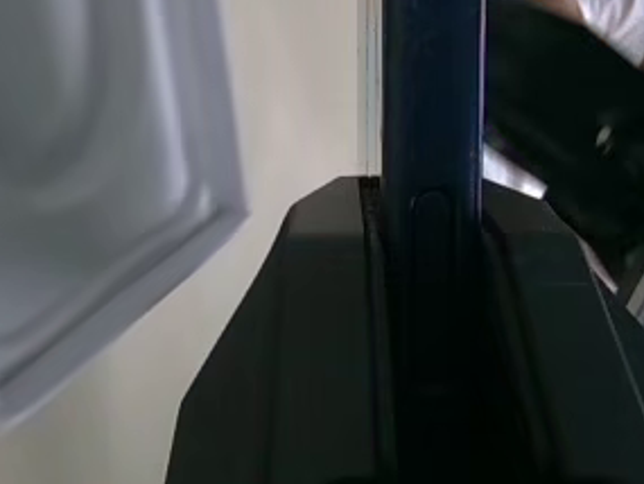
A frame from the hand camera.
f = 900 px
Check whether the distance from the camera to the point at (383, 125) exceeds 0.1 meters. (yes/no)
Answer: No
Give the depth of the point at (245, 175) relative to the camera.
Answer: 0.241 meters
am i right that the point at (193, 89) is further from camera than the point at (444, 161)
(yes/no)
Answer: Yes
